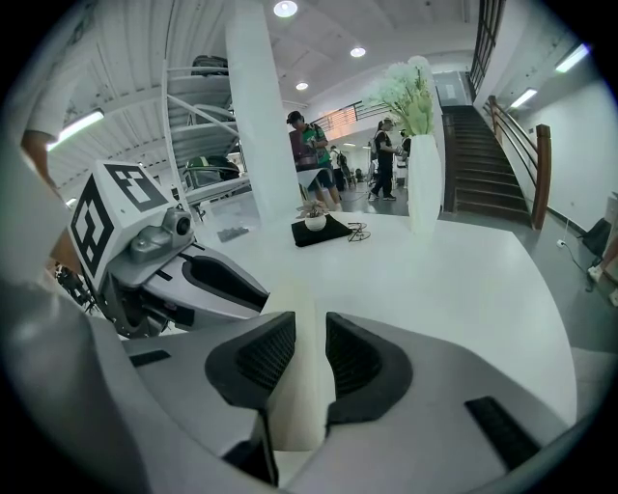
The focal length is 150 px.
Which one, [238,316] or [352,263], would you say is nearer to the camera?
[238,316]

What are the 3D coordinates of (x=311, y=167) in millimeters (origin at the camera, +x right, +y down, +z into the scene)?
(-3, -883, 1603)

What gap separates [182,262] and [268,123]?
99.3cm

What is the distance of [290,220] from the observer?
61.0 centimetres

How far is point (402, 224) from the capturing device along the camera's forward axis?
0.361m

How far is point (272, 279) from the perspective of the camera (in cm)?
25.7

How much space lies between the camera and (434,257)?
213 millimetres

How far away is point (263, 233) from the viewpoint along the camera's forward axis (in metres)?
0.520

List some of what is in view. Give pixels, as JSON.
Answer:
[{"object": "case", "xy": [305, 410]}]

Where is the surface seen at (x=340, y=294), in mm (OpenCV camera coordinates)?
(40, 73, 193)

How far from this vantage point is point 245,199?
123.2cm

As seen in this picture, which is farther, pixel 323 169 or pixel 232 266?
pixel 323 169

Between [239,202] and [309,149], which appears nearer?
[239,202]

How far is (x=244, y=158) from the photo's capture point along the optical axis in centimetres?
85.0

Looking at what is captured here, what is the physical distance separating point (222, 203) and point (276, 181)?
1.914ft

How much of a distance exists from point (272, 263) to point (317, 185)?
73.79 inches

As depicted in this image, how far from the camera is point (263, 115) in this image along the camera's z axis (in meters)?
0.698

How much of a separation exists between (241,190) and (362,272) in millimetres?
1605
